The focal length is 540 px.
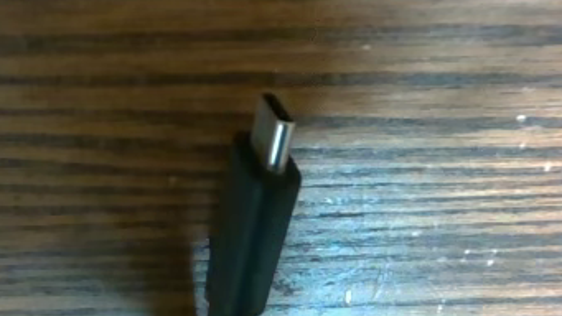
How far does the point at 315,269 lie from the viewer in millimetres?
82

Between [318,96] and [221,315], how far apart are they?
0.036 meters

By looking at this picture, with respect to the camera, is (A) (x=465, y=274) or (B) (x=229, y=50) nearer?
(B) (x=229, y=50)

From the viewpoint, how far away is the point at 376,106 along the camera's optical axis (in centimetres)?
7.1

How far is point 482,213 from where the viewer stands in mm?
80

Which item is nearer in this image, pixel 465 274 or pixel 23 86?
pixel 23 86

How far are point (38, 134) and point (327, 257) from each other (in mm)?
45

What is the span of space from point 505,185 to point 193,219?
0.044 metres

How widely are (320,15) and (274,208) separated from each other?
0.077ft

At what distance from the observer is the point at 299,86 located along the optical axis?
2.69 inches

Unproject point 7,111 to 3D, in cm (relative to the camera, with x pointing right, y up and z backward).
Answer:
(-3.5, 0.6, -6.6)

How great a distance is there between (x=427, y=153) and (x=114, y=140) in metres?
0.042

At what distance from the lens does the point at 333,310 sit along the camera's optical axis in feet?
0.285

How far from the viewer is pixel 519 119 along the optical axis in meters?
0.074

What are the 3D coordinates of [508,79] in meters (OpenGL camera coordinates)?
(0.028, 0.010, -0.071)

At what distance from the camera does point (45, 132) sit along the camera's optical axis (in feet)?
0.222

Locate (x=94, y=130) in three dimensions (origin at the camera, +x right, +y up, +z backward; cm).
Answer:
(-2.4, 0.4, -6.8)

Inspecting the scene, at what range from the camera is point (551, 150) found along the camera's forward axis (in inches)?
3.01

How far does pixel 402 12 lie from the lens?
0.066 m

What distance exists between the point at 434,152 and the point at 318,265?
0.94 inches
